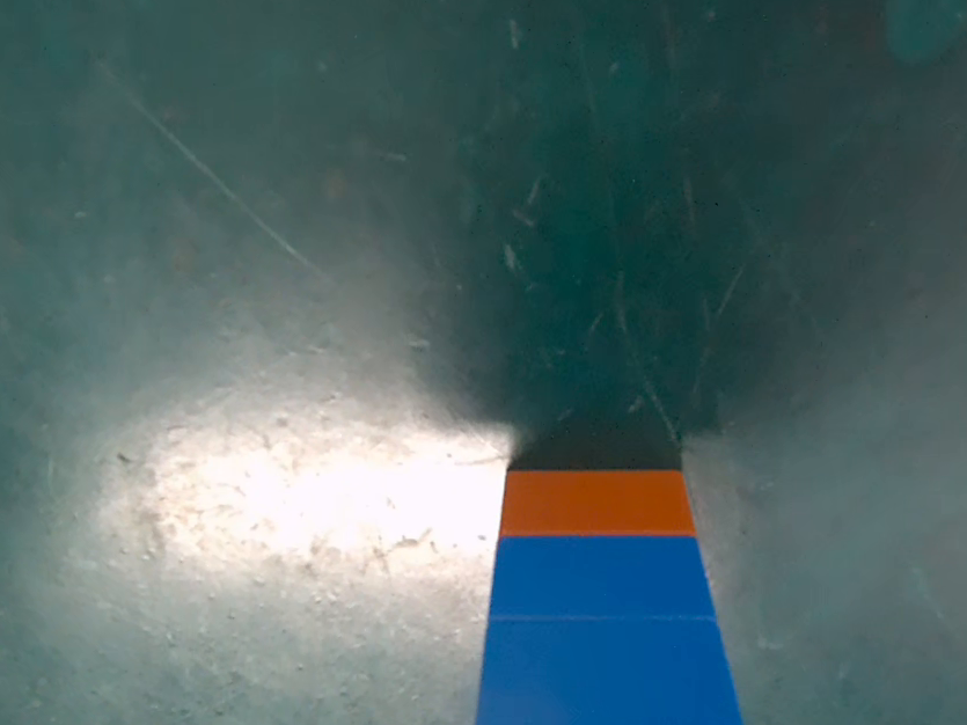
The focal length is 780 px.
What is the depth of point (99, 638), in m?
0.17
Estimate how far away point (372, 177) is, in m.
0.12
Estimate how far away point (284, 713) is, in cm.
17.2
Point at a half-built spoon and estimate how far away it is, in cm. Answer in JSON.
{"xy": [605, 683], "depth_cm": 9.9}
